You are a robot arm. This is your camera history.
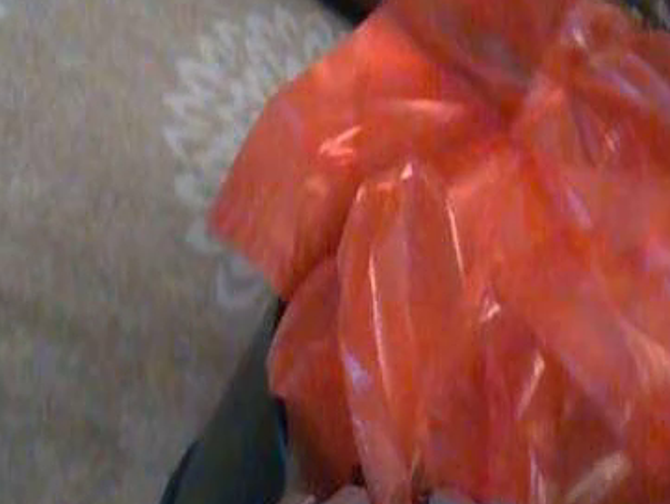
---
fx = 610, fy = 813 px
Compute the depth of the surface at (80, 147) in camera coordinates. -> About 61.0cm.
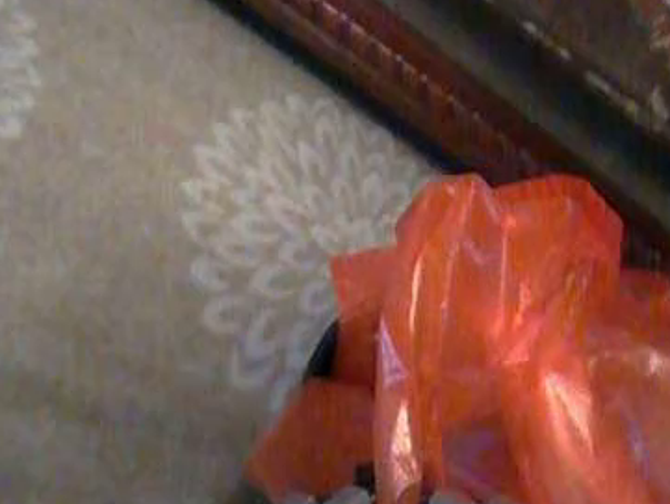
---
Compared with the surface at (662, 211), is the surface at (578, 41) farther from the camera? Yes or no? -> No.
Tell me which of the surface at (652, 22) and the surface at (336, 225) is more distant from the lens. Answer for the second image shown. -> The surface at (336, 225).
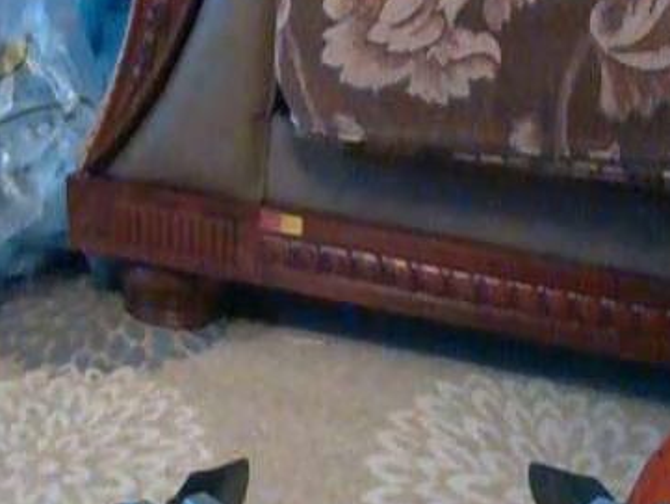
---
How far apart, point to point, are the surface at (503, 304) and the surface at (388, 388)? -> About 17.4cm.
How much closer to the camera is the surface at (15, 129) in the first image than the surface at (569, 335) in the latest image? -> 17.1cm.
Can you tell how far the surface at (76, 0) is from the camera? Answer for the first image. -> About 69.2cm.
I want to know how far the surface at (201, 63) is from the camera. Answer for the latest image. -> About 76.3cm.
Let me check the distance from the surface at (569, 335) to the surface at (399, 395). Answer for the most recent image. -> About 22.6cm.
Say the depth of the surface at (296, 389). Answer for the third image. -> About 79.1cm.
